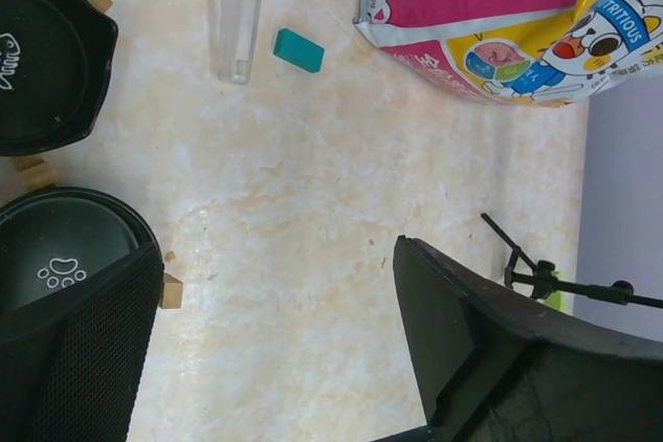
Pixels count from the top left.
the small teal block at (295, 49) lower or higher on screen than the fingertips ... higher
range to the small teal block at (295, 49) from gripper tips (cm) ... 33.2
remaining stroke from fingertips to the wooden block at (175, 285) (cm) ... 8.9
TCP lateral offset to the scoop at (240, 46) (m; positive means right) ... -0.040
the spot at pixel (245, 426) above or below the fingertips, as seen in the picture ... below
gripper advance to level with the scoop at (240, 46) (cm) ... 29.4
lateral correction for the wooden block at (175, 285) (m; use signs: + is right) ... -0.084
